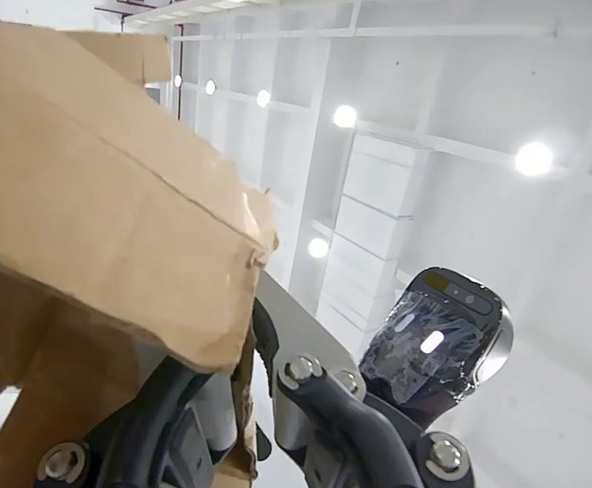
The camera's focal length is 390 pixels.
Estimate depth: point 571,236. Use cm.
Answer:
Its depth is about 429.0 cm.
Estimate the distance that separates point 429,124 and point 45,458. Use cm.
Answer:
Looks like 611.7 cm.
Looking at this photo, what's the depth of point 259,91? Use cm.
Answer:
The depth is 775.4 cm.
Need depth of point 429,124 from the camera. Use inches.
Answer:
The depth is 221.5 in.
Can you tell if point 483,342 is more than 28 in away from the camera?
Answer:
no
